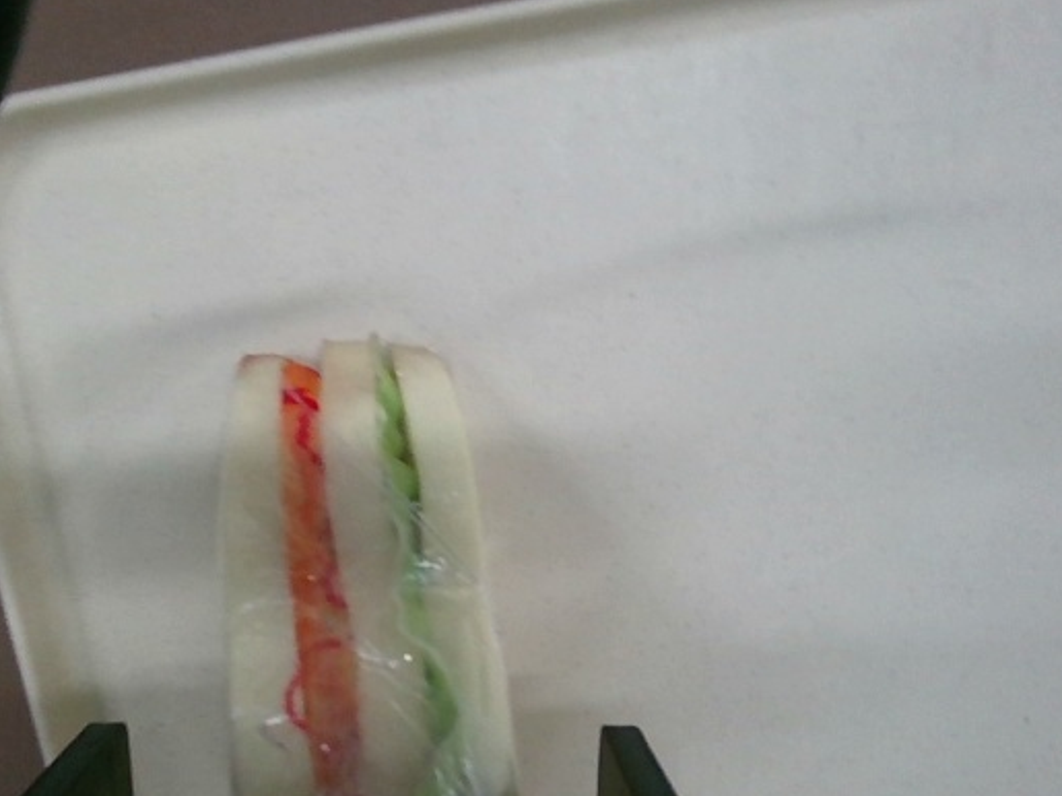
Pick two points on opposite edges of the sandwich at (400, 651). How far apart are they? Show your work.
Physical size ≈ 4.8 cm
Endpoints: (229, 658), (499, 648)
Size in the image = √((499 − 229)² + (658 − 648)²) = 270 px
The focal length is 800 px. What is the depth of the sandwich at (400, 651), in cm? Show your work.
Depth = focal length × physical size / size in the image = 800 × 4.8 / 270 = 14.2 cm
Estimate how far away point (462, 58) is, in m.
0.172
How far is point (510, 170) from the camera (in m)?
0.176
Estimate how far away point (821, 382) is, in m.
0.181
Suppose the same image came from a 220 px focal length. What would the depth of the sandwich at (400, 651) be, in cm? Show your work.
Depth = focal length × physical size / size in the image = 220 × 4.8 / 270 = 3.9 cm
